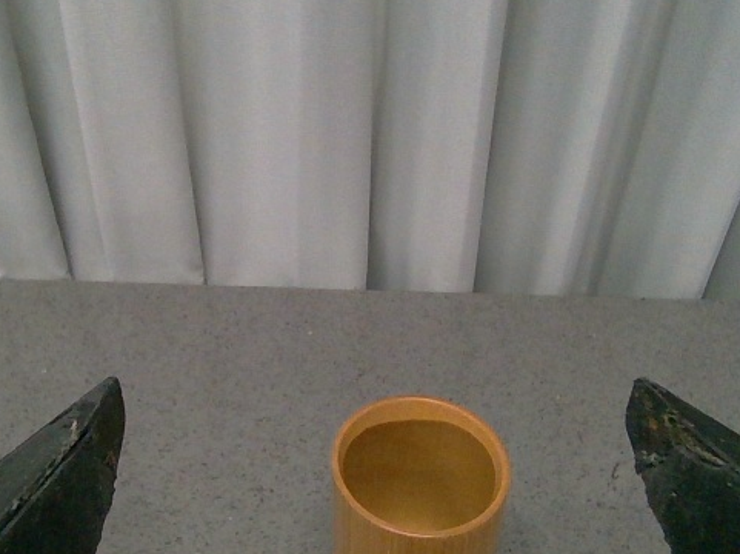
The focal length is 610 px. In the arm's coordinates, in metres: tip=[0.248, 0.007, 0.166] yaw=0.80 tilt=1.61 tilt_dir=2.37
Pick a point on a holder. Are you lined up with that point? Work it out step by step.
Holder: at (419, 514)
Going straight down, the gripper lands: below the image
Gap right in the image ≈ 0.044 m
Gap up in the image ≈ 0.157 m
Image right, in the arm's axes = (cos(yaw), sin(yaw)) = (cos(0.80), sin(0.80)) = (0.697, 0.717)
Image up, in the arm's axes = (-sin(yaw), cos(yaw)) = (-0.717, 0.697)
Move = gap right × image right + gap up × image up = 0.044 × (0.697, 0.717) + 0.157 × (-0.717, 0.697) = (-0.082, 0.141) m
Goal = tip + move = (0.248, 0.007) + (-0.082, 0.141) = (0.166, 0.148) m
Distance to move = √((-0.082)² + 0.141²) = 0.163 m
Lined up (within 0.02 m)? 0.163 ≥ 0.02, so no
